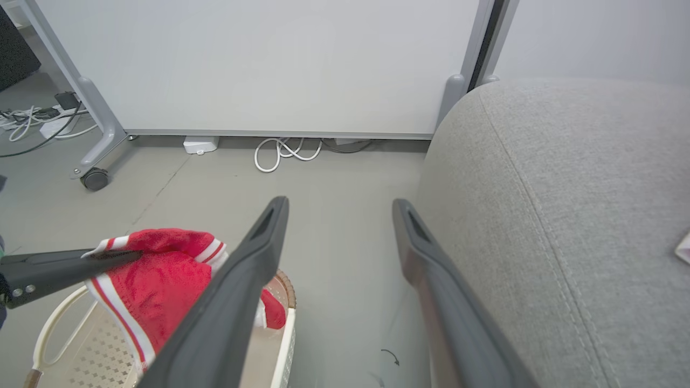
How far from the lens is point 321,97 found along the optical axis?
659mm

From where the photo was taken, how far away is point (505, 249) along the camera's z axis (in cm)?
19.8

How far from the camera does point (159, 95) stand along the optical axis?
2.246 feet

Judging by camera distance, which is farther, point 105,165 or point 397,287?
point 105,165

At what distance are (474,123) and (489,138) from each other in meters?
0.043

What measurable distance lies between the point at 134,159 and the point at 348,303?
0.782 meters

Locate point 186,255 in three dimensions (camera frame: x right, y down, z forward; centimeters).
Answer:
(-13.2, 5.4, 22.1)

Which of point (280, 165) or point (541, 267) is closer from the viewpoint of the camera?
point (541, 267)

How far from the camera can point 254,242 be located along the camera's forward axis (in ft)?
0.274

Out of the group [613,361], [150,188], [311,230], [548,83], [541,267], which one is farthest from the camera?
[150,188]

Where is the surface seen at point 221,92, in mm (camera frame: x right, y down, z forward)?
(-310, -253, 669)

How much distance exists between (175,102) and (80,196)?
0.366 m

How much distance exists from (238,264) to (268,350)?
1.354 ft

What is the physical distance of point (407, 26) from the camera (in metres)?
0.534

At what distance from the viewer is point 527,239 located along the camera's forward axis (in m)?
0.187

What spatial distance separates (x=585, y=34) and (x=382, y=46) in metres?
0.415

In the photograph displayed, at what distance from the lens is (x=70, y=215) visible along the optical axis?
639 millimetres

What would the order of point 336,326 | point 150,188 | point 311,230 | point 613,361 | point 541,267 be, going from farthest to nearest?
point 150,188, point 311,230, point 336,326, point 541,267, point 613,361

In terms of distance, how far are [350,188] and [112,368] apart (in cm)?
55.0

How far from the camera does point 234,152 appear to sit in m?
0.802

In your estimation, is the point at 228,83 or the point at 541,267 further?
the point at 228,83

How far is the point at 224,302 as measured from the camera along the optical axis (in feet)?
0.210

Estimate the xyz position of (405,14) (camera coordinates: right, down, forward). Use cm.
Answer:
(12.5, -35.5, 51.9)
